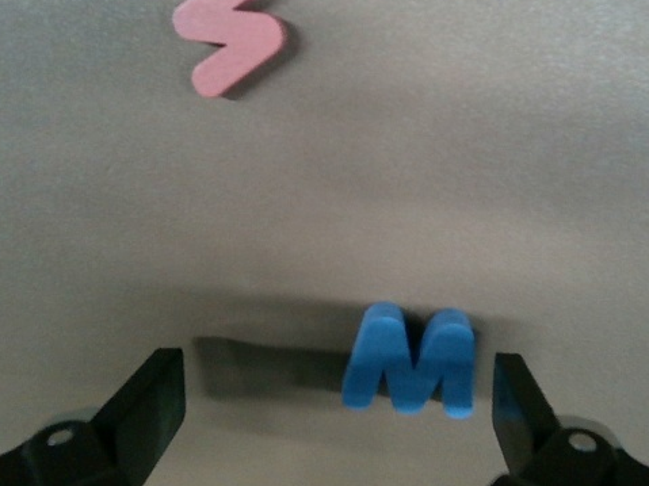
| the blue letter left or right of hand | Right. |
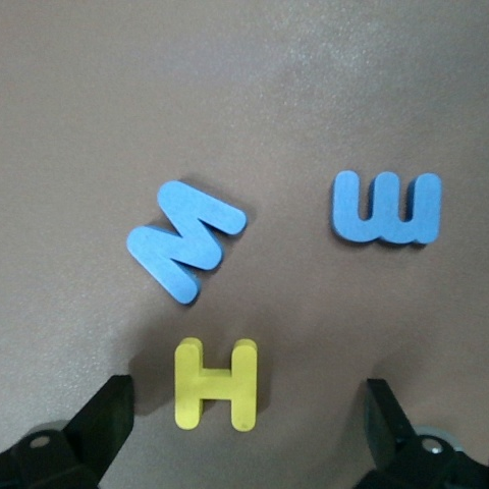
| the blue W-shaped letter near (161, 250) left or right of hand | Left. |
